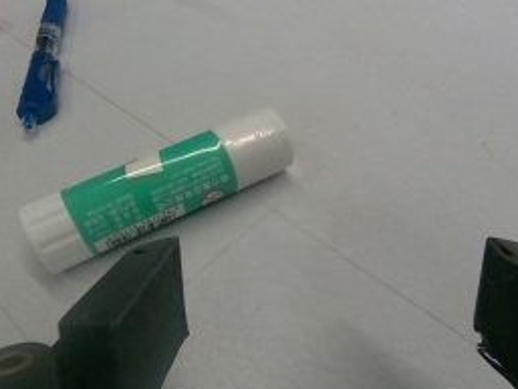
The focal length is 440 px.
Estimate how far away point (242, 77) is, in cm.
22.7
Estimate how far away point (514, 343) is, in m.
0.086
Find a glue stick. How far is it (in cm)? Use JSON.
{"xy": [105, 210], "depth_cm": 14.5}
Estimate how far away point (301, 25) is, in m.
0.259
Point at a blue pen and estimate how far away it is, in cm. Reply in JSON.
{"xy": [39, 99], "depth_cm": 20.7}
